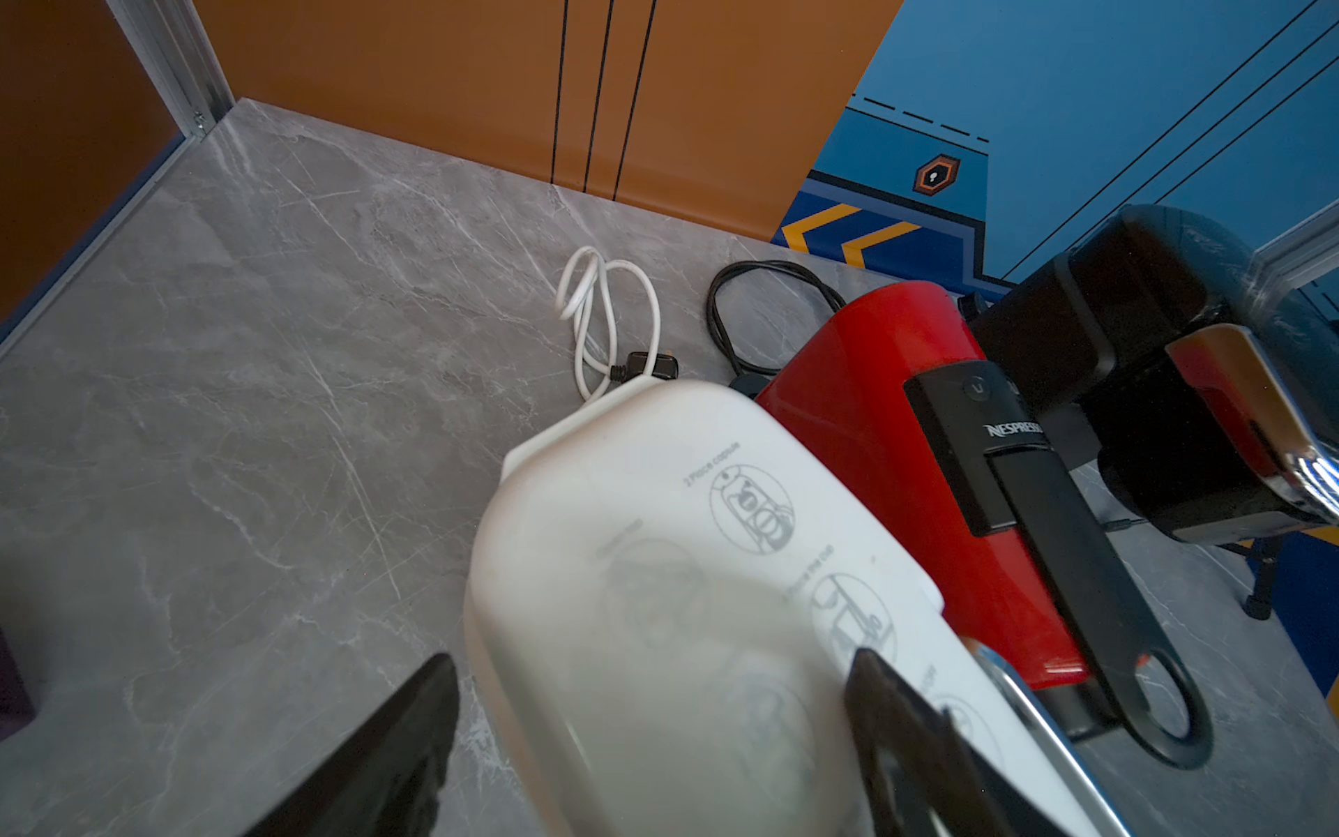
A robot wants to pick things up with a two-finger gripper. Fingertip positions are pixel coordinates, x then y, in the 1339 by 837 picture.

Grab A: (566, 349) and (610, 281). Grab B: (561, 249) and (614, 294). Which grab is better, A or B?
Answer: A

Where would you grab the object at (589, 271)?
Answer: [[545, 297], [631, 281]]

